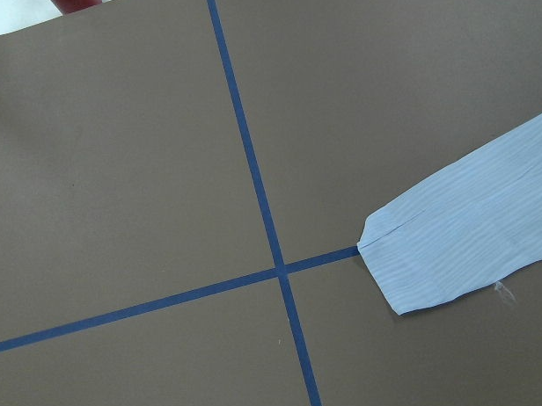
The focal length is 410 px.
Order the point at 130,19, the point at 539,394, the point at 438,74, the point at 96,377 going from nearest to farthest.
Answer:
the point at 539,394 < the point at 96,377 < the point at 438,74 < the point at 130,19

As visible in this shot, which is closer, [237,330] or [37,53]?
[237,330]

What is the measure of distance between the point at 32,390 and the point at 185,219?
237mm

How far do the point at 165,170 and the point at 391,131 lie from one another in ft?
0.845

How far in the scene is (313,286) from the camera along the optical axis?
42.0cm

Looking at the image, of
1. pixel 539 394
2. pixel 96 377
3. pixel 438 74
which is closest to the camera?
pixel 539 394

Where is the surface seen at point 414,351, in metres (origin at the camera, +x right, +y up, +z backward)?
(0.139, -0.143, -0.394)

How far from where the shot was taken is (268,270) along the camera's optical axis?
16.89 inches

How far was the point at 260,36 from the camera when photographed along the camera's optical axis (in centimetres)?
50.1

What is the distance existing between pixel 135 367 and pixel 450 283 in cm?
32.9

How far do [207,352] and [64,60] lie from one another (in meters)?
0.406

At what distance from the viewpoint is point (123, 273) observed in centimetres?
44.5

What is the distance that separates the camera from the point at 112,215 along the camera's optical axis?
0.464 meters

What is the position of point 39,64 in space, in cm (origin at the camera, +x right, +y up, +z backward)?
(-29.9, 17.9, -52.7)

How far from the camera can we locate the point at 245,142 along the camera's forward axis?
18.44 inches

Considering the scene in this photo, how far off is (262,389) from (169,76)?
37.2 centimetres

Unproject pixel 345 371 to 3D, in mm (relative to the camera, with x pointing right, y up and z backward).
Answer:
(72, -163, -397)

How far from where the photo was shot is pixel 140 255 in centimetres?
44.8

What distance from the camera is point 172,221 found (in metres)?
0.454

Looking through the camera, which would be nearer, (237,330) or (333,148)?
(237,330)

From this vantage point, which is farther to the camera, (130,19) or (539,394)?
(130,19)

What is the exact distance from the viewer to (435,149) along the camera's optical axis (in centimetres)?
44.2

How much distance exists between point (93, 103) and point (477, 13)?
471 mm
